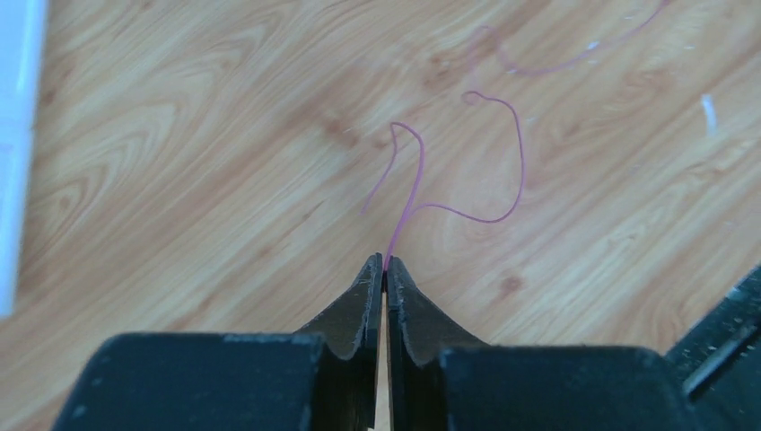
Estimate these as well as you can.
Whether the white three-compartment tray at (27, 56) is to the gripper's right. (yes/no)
no

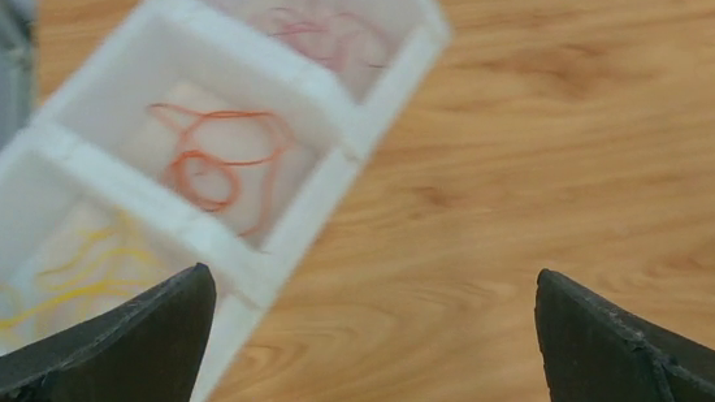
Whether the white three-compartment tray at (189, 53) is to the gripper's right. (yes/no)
no

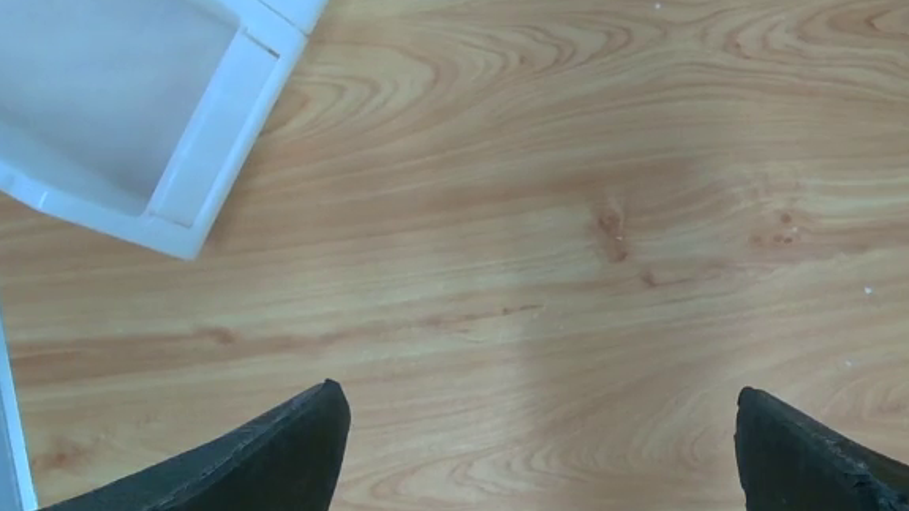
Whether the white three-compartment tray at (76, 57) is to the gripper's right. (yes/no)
no

